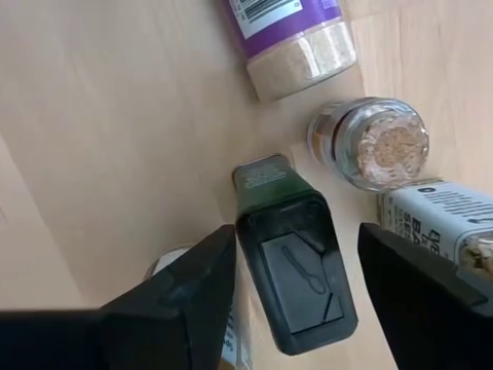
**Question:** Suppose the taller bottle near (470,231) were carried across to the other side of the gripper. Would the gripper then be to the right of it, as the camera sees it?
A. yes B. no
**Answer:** A.

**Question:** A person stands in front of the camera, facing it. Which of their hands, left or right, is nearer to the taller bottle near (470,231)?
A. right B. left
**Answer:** B.

